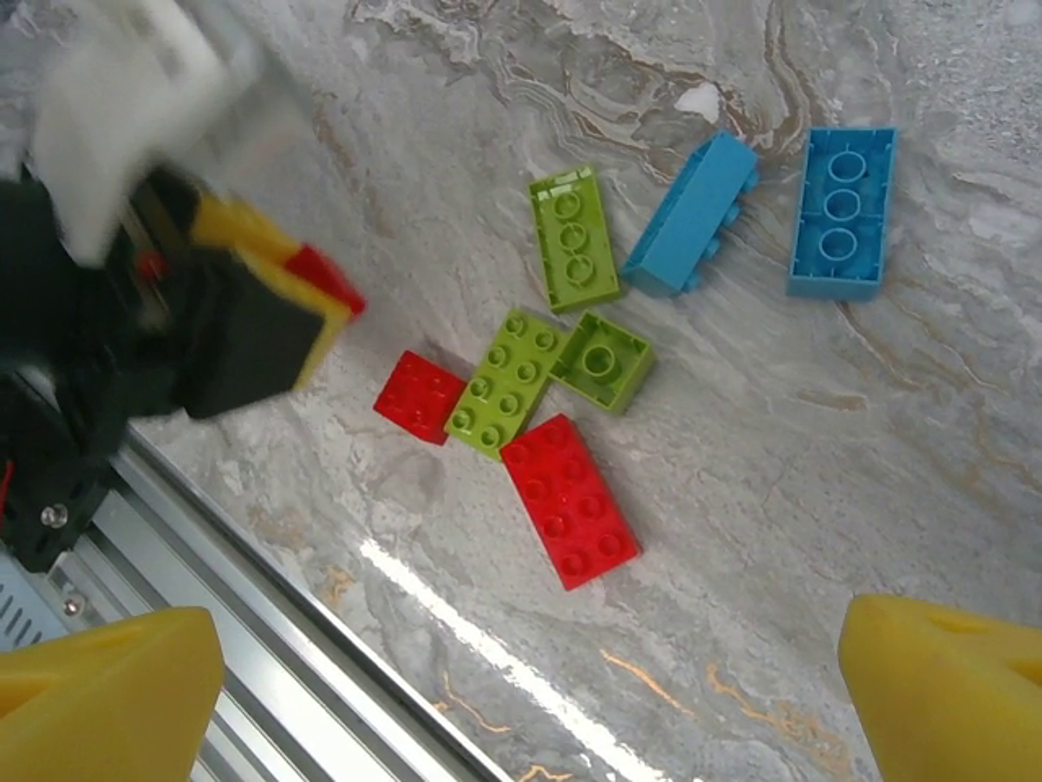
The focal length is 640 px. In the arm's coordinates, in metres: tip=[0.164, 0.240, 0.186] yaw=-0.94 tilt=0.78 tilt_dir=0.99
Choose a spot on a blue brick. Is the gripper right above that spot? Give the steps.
Blue brick: pixel (849, 166)
Going straight down, the gripper lands at: (670, 592)
Error right in the image ≈ 0.083 m
Error up in the image ≈ 0.158 m
Image right, in the arm's axes = (cos(yaw), sin(yaw)) = (cos(-0.94), sin(-0.94)) = (0.590, -0.808)
Image up, in the arm's axes = (-sin(yaw), cos(yaw)) = (0.808, 0.590)
Move = error right × image right + error up × image up = 0.083 × (0.590, -0.808) + 0.158 × (0.808, 0.590) = (0.177, 0.026) m
New position = tip + move = (0.164, 0.240) + (0.177, 0.026) = (0.341, 0.266) m
Distance to move = √(0.177² + 0.026²) = 0.179 m
Lined up (within 0.02 m)? 0.179 ≥ 0.02, so no
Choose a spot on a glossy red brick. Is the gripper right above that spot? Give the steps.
Glossy red brick: pixel (588, 538)
Going straight down, the gripper lands at: (670, 592)
Error right in the image ≈ -0.028 m
Error up in the image ≈ 0.021 m
Image right, in the arm's axes = (cos(yaw), sin(yaw)) = (cos(-0.94), sin(-0.94)) = (0.590, -0.808)
Image up, in the arm's axes = (-sin(yaw), cos(yaw)) = (0.808, 0.590)
Move = error right × image right + error up × image up = -0.028 × (0.590, -0.808) + 0.021 × (0.808, 0.590) = (0.000, 0.035) m
New position = tip + move = (0.164, 0.240) + (0.000, 0.035) = (0.164, 0.275) m
Distance to move = √(0.000² + 0.035²) = 0.035 m
Lined up (within 0.02 m)? 0.035 ≥ 0.02, so no
